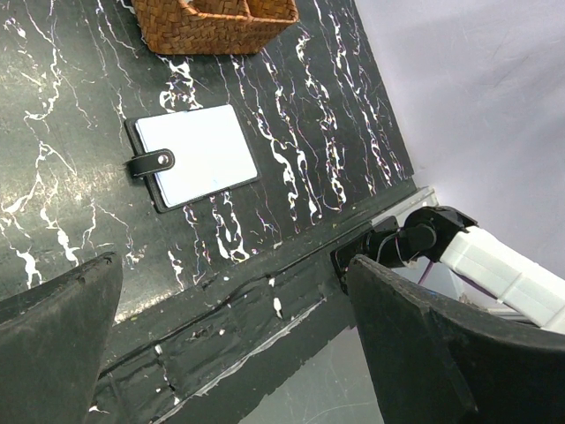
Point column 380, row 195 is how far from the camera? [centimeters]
Approximately 71.1 centimeters.
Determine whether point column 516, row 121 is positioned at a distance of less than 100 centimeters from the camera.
yes
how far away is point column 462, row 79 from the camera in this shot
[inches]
Somewhere near 29.4 inches.
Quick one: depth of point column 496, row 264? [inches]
Maybe 19.7 inches.
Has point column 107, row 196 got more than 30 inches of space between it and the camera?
no
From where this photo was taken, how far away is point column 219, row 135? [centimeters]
Depth: 45.7 centimeters.
